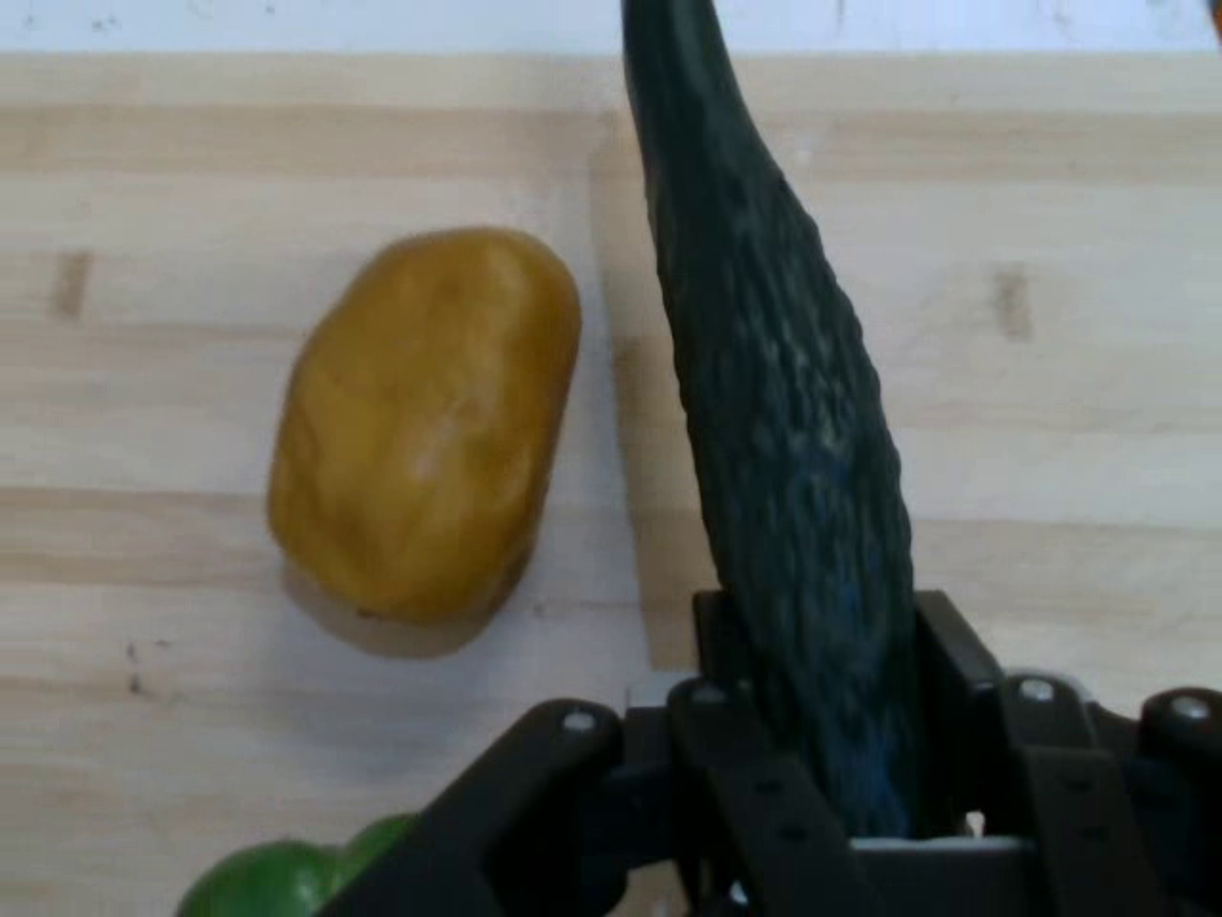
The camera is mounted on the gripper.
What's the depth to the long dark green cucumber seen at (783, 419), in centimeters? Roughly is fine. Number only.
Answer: 17
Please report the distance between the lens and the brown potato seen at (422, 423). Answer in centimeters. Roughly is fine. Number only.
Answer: 23
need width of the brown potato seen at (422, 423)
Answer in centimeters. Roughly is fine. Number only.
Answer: 6
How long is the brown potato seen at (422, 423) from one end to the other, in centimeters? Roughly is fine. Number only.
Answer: 9
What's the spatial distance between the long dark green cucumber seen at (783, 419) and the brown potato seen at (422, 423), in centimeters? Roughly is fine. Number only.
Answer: 9
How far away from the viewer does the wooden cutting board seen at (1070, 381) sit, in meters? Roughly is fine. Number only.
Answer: 0.29
